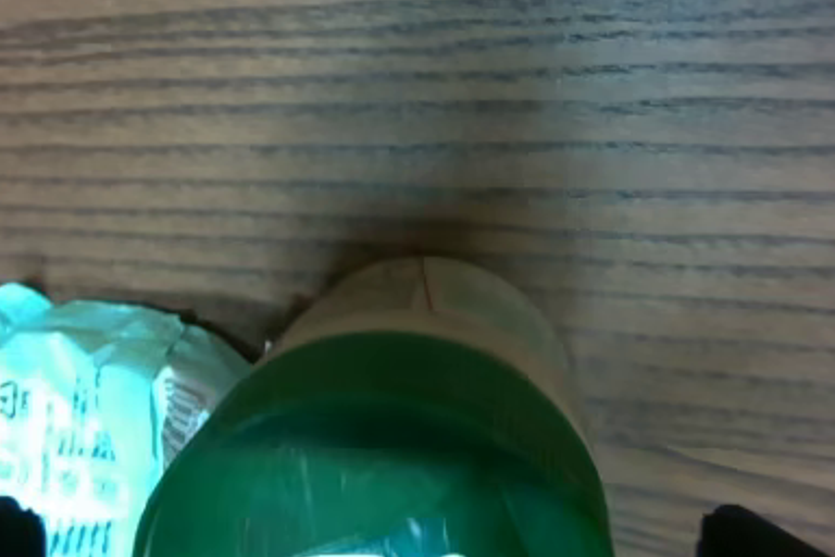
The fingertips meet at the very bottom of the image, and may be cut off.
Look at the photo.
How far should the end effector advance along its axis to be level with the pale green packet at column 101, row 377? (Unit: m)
0.067 meters

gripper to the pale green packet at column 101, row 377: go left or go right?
left

